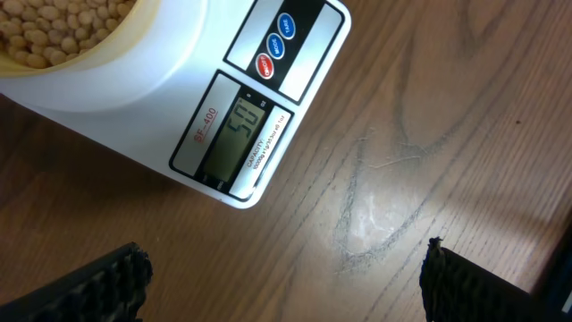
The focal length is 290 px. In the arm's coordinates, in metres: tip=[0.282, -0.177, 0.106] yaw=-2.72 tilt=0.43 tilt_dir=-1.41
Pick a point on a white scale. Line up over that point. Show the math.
White scale: pixel (207, 131)
Going straight down, the gripper lands at: (268, 201)
Error right in the picture ≈ -0.038 m
Error up in the picture ≈ 0.049 m
Picture right, in the arm's axes = (cos(yaw), sin(yaw)) = (cos(-2.72), sin(-2.72)) = (-0.912, -0.409)
Picture up, in the arm's axes = (-sin(yaw), cos(yaw)) = (0.409, -0.912)
Move = error right * picture right + error up * picture up = -0.038 * (-0.912, -0.409) + 0.049 * (0.409, -0.912) = (0.055, -0.029) m
Target = tip + move = (0.282, -0.177) + (0.055, -0.029) = (0.337, -0.206) m
Length of the move = sqrt(0.055^2 + (-0.029)^2) = 0.062 m
Already lined up (within 0.02 m)? 0.062 >= 0.02, so no
